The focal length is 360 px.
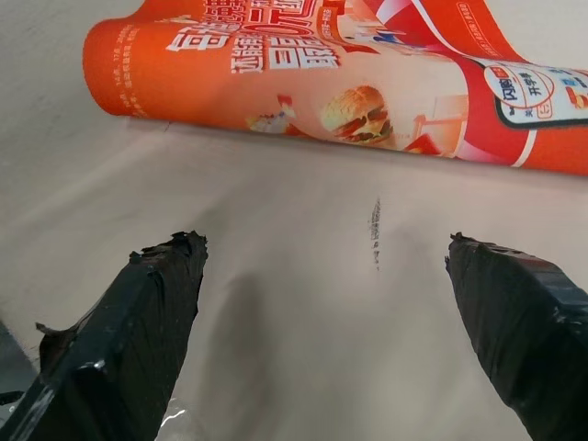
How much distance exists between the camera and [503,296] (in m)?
0.07

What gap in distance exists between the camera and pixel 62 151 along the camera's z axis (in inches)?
5.54

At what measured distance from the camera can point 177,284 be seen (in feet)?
0.27

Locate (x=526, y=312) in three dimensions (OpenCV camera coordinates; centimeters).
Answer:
(4.4, 1.7, 6.7)

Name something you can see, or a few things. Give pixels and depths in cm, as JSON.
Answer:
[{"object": "pouch", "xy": [331, 79], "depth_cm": 13.2}]

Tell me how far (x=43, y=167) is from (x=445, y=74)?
0.509ft

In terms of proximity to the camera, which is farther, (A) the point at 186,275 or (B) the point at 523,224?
(B) the point at 523,224

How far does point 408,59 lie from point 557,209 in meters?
0.08

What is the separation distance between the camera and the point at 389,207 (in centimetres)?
13.6

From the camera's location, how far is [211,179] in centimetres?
13.4

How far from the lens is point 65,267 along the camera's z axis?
0.11 meters

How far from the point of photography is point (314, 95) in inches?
5.24

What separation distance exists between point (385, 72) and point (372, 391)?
0.11 meters

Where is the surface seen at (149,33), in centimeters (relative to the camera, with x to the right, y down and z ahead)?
(-5.6, -7.5, 14.5)

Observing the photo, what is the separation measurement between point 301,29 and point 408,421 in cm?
17.2

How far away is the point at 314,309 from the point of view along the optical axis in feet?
0.38

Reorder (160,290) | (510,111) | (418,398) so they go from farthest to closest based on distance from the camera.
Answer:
(510,111)
(418,398)
(160,290)

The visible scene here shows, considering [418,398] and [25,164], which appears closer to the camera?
[418,398]
